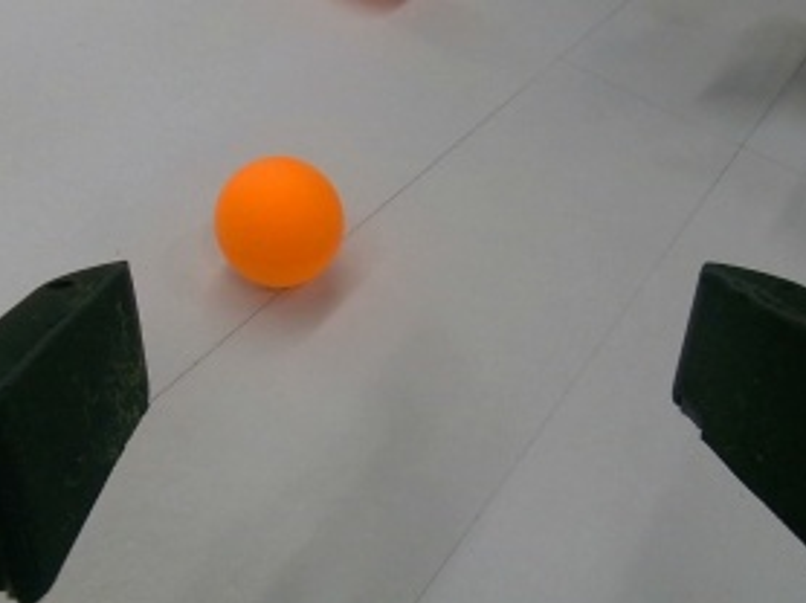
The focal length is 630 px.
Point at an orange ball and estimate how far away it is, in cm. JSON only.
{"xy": [279, 218], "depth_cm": 18.1}
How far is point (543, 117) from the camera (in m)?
0.275
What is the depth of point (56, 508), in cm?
7.3
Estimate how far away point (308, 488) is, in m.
0.171
